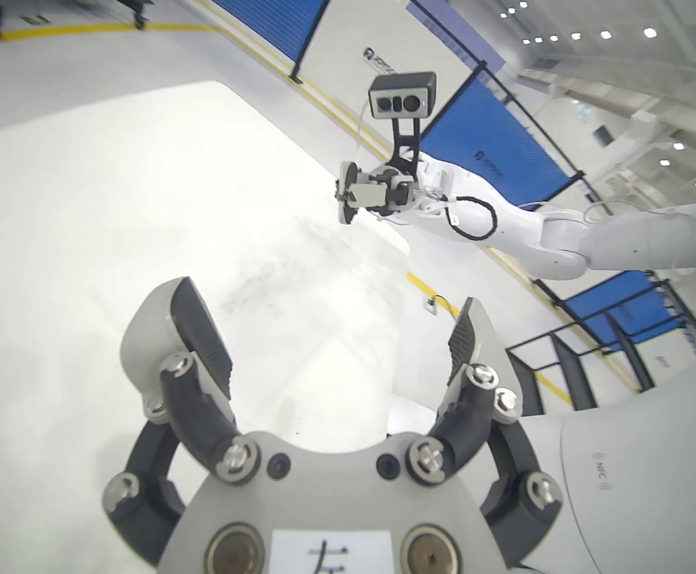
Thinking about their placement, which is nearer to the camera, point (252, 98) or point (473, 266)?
point (252, 98)

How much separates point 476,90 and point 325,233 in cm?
277.6

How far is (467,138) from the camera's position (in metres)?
2.560

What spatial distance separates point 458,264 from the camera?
8.157 feet

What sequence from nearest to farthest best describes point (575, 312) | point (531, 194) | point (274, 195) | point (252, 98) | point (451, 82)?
point (274, 195) → point (252, 98) → point (451, 82) → point (531, 194) → point (575, 312)

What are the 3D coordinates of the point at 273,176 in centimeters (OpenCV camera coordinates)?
(-12.2, -20.6, 48.0)

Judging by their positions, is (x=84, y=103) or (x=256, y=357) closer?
(x=256, y=357)

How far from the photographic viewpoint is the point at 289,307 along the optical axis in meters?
0.357

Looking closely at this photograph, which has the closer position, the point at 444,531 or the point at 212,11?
the point at 444,531

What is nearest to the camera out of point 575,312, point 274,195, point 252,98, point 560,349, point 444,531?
point 444,531

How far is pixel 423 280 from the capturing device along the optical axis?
2000 mm

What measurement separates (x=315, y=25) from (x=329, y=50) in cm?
23.1

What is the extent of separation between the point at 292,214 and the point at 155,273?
0.243 meters

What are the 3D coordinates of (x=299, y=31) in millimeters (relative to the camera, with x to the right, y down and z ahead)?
(-371, -2400, 2305)

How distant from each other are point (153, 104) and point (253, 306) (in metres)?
0.377

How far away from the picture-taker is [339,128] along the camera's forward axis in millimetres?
2613

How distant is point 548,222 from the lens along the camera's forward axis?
43.0cm

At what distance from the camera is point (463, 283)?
7.709 feet

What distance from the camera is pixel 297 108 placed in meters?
2.311

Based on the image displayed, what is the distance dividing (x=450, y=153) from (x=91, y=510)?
329.8cm

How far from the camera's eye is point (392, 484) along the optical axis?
2.22 inches

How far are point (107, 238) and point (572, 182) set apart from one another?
3.537 meters

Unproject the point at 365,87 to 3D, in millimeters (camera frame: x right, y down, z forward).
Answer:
(267, -1984, 2509)
